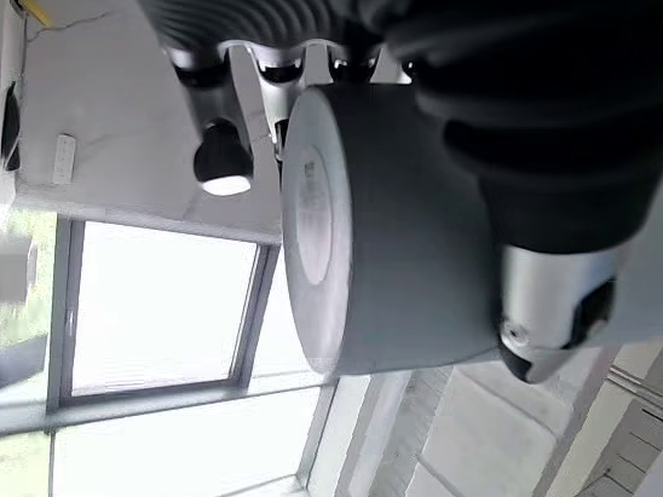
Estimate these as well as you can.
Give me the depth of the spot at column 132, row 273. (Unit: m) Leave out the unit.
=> 2.28
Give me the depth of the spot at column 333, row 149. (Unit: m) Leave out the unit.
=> 0.08
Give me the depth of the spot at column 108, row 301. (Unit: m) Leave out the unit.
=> 2.26
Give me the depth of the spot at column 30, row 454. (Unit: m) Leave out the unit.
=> 2.21
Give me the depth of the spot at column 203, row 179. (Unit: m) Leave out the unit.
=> 0.14
